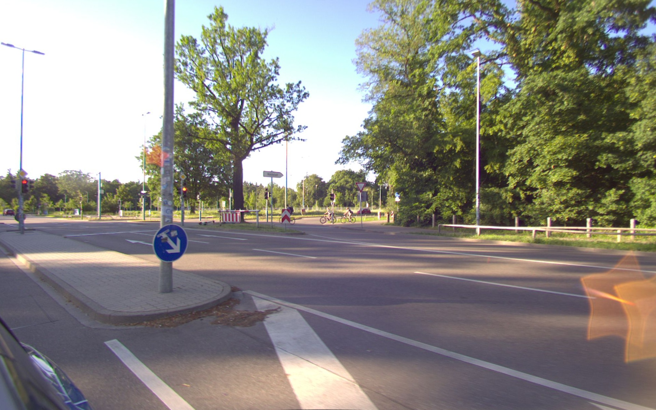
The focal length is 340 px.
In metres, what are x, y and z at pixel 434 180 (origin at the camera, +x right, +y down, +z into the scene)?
(7.98, -1.61, 24.40)

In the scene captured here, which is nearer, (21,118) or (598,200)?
(598,200)

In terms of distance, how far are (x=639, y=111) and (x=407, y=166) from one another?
45.0 ft

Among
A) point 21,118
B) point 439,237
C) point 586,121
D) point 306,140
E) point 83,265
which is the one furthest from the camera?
point 306,140

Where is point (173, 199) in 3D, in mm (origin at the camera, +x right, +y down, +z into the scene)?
(-34215, -1026, 77868)

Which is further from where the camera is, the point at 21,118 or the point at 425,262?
the point at 21,118

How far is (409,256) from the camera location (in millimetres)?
9885

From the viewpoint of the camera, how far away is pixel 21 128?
916 inches

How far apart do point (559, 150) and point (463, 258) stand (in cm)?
1202

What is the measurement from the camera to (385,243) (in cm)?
1367

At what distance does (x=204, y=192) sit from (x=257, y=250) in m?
69.7

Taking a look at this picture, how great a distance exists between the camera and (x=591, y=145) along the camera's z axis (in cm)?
1721

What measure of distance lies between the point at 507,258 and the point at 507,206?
39.8 ft

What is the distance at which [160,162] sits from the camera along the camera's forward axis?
222ft

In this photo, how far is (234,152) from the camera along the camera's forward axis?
95.2 ft

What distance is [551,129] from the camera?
58.9 ft

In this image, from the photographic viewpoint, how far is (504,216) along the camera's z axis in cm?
1977

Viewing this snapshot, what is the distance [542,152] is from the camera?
59.4 ft

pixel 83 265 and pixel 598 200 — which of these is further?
pixel 598 200

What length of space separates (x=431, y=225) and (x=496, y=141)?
6.76 metres

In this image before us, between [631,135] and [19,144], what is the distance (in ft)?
118

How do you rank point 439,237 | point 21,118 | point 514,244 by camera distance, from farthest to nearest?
1. point 21,118
2. point 439,237
3. point 514,244

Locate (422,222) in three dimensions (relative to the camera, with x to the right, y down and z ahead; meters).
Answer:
(7.06, 1.26, 24.11)
